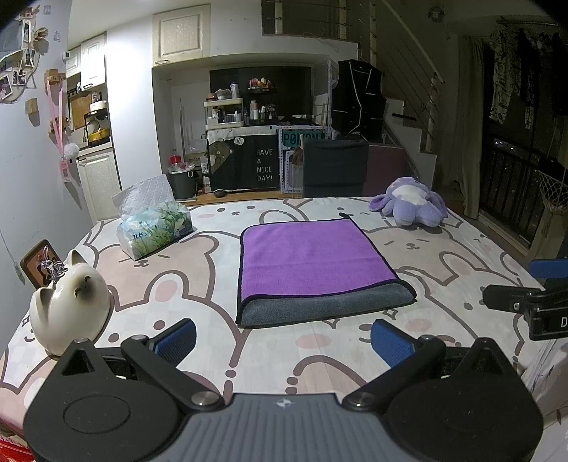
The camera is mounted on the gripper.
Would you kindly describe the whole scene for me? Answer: Black gripper parts with blue pads frame a pale work surface decorated with brown lines and pinkish spots, where several household items rest. Behind it is an indoor space with white cabinets, open shelving and a staircase. Some clothes hang on the right side of the room.
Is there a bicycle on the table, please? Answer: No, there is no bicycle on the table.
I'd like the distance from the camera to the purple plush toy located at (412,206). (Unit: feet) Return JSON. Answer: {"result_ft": 2.1}
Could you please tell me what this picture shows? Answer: It shows a patterned tabletop with a purple cloth laid out in the middle, a few items around it, and a room with cabinets and shelves behind.
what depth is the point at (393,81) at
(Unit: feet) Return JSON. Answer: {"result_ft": 6.0}
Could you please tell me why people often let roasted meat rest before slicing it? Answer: Resting helps the meat keep more of its juices when it is cut.
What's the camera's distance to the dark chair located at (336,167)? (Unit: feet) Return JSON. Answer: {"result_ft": 4.5}
